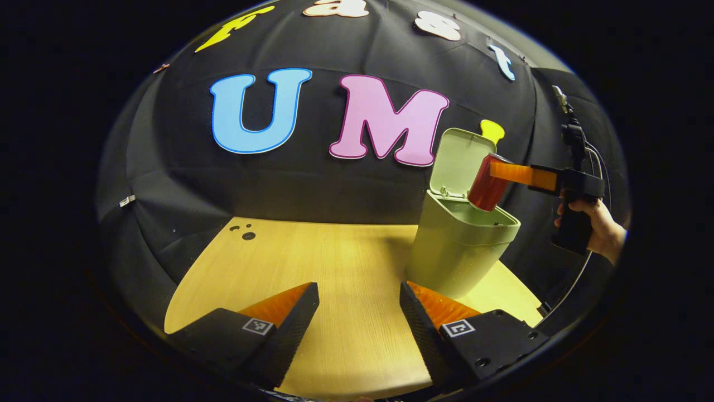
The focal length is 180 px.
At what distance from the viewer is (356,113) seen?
430mm

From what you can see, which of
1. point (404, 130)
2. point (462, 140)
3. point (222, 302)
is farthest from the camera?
point (404, 130)

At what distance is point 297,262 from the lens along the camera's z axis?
0.485 metres

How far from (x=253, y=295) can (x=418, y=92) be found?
768 mm

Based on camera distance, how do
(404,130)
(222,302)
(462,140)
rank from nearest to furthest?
1. (222,302)
2. (462,140)
3. (404,130)

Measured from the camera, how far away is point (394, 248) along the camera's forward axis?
23.88 inches

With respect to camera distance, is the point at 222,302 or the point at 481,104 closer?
the point at 222,302

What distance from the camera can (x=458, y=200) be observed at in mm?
440

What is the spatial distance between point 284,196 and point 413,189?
1.468 ft

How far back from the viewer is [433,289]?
1.173ft

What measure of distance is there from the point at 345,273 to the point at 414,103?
0.594 m

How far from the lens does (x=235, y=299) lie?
0.985 feet

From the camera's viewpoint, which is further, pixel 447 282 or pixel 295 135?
pixel 295 135

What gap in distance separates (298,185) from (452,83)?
65.7cm

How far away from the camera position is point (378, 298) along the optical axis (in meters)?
0.393

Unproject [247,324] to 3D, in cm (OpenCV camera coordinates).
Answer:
(-5.9, 7.3, 6.2)

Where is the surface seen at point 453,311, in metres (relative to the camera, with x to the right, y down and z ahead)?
(0.065, 0.081, 0.087)

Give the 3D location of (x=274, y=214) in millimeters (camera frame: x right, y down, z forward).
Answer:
(-309, 40, 620)

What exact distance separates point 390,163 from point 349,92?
276 mm

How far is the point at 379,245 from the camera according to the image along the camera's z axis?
61.8cm

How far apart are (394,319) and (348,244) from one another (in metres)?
0.334

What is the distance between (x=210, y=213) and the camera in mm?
553

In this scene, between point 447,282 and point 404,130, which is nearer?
point 447,282
